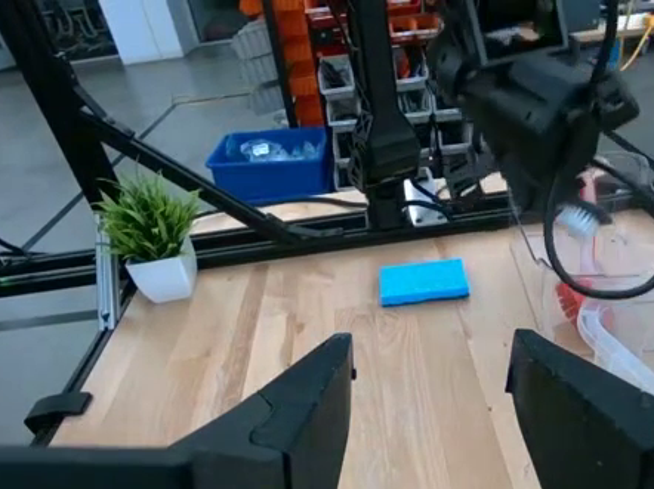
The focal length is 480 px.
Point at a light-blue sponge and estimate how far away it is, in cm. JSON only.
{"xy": [423, 281], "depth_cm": 57.2}
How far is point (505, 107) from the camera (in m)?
0.333
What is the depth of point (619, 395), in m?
0.073
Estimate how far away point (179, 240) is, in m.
0.582
